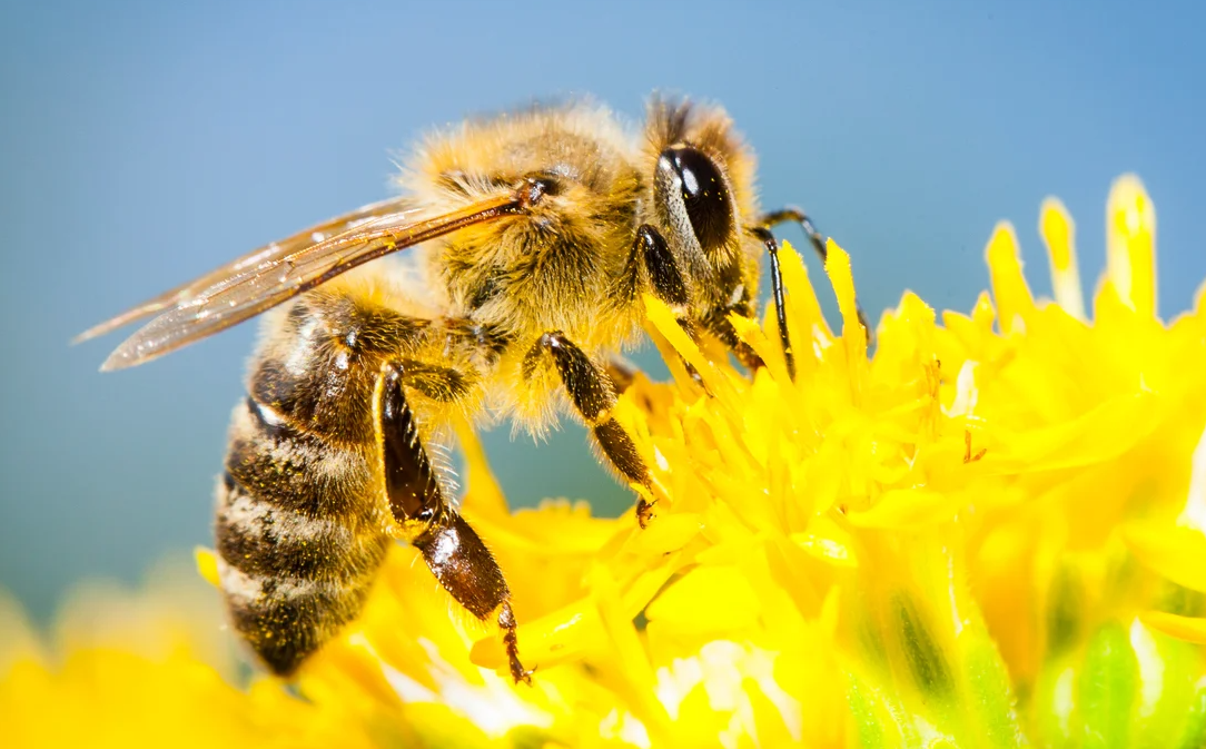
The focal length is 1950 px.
the honey bee at <457, 345> camera distance (millimeters):
35
